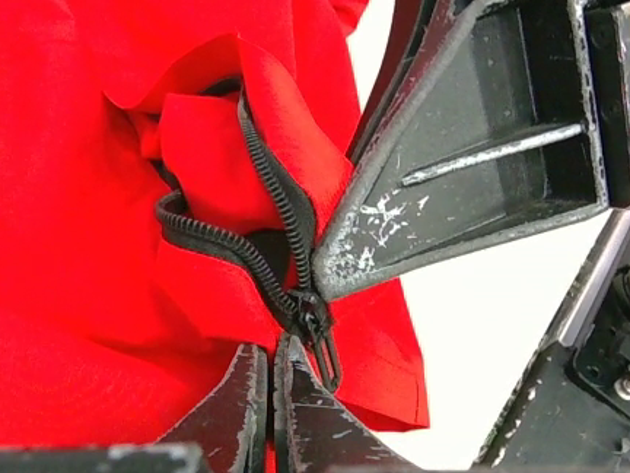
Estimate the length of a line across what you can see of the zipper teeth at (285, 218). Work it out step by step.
True span: about 5.1 cm
Endpoints: (244, 110), (311, 284)
Span in pixels = sqrt((311 - 244)^2 + (284 - 110)^2) = 186 px
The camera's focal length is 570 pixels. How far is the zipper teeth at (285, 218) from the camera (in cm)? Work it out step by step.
Distance = focal length * true span / span in pixels = 570 * 5.1 / 186 = 15.6 cm
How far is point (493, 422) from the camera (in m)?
0.326
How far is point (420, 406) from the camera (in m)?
0.291
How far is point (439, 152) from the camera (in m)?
0.147
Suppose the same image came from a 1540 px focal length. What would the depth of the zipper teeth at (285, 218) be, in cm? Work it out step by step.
Distance = focal length * true span / span in pixels = 1540 * 5.1 / 186 = 42.2 cm
